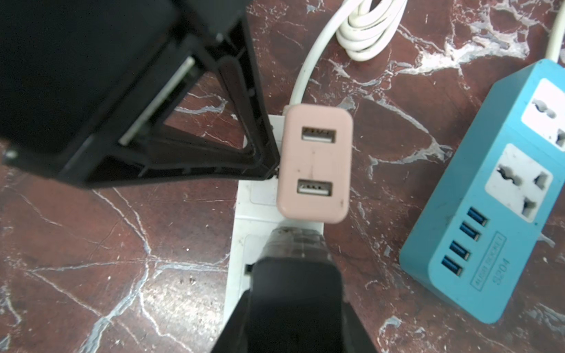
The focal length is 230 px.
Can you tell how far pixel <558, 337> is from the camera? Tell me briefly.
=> From the viewpoint of this photo, pixel <558, 337> is 0.158 m away.
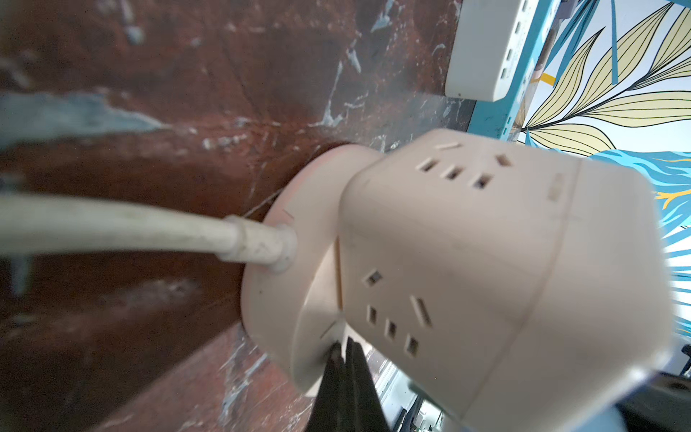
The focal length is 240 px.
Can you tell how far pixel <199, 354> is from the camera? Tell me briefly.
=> From the viewpoint of this photo, pixel <199, 354> is 0.082 m away.
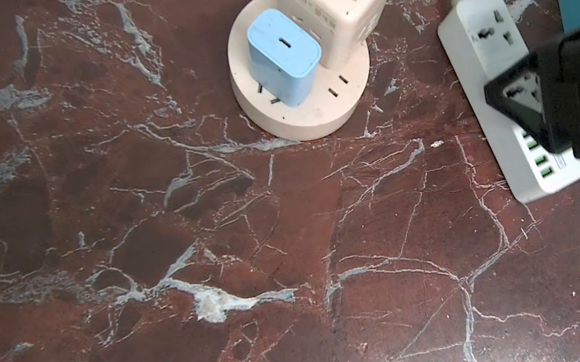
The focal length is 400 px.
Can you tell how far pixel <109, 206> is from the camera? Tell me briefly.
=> From the viewpoint of this photo, pixel <109, 206> is 0.284 m away.
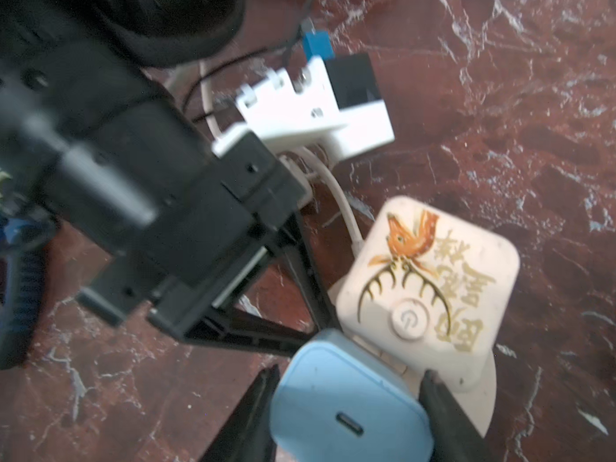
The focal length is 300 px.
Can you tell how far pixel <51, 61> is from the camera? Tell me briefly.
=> From the viewpoint of this photo, pixel <51, 61> is 0.102 m away.
